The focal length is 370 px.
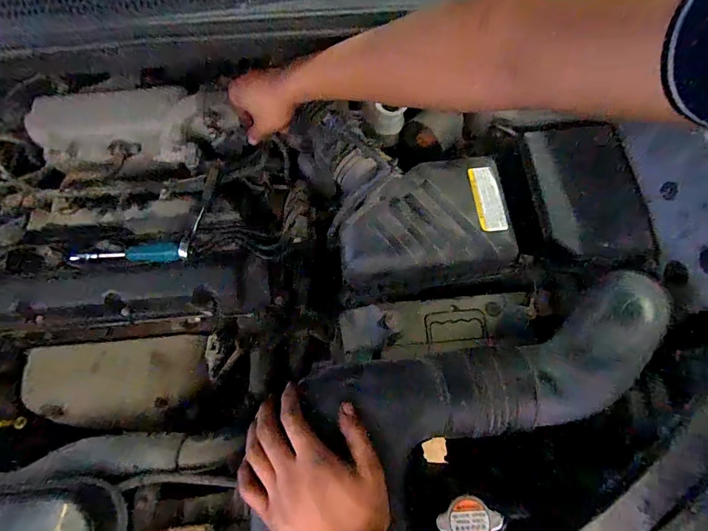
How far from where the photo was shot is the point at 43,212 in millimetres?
569

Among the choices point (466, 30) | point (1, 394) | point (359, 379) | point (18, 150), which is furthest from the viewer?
point (18, 150)

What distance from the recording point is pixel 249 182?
59.0 centimetres

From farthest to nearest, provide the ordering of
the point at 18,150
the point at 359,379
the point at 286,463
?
the point at 18,150 > the point at 359,379 > the point at 286,463

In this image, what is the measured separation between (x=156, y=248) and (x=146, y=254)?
1.8 cm

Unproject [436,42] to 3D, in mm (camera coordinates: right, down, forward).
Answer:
(71, -191, 315)

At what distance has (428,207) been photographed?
49.6 cm

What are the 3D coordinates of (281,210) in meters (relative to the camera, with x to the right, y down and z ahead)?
(-0.116, -0.088, 0.590)

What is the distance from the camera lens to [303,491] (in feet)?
1.061

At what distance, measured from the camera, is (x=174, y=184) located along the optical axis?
573 mm

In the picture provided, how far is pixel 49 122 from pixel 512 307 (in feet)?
2.541

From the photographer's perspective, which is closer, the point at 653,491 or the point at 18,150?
the point at 653,491

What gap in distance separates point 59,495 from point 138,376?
0.212m

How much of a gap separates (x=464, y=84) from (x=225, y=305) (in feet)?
1.408

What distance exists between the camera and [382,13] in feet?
1.347

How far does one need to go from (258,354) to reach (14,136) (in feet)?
2.229

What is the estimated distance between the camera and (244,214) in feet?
1.880

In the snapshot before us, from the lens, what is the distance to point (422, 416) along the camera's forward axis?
393 millimetres

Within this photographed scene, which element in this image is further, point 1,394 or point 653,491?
point 1,394

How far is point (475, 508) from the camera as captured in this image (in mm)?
354

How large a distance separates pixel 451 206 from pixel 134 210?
481mm

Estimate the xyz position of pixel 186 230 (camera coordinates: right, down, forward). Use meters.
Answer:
(-0.250, -0.053, 0.548)

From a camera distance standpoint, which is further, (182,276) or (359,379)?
(182,276)
